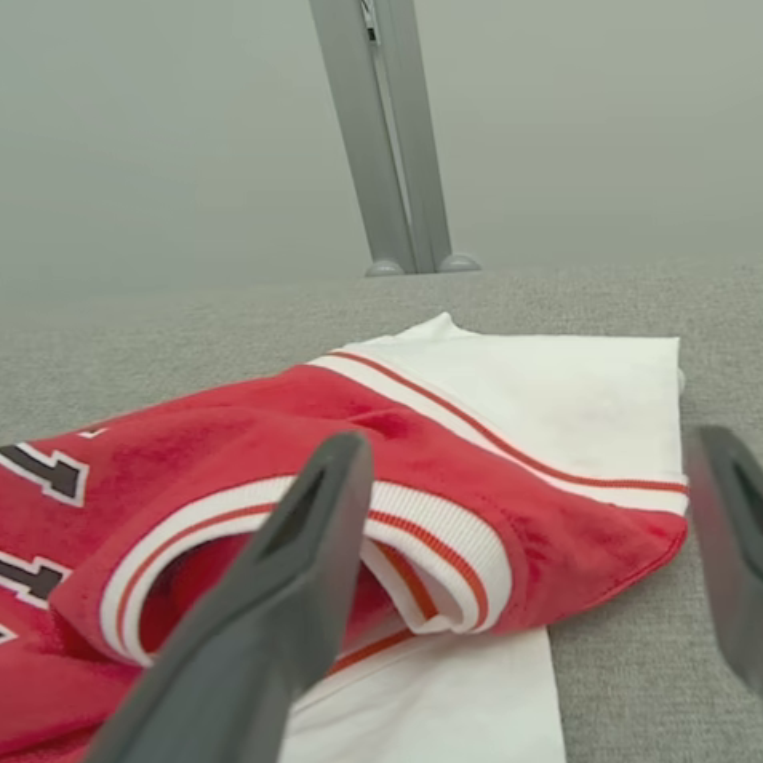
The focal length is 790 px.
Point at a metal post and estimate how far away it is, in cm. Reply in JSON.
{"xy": [355, 64], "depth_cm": 62.6}
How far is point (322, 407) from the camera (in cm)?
21.9
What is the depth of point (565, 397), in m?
0.257
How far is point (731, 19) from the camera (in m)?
0.579
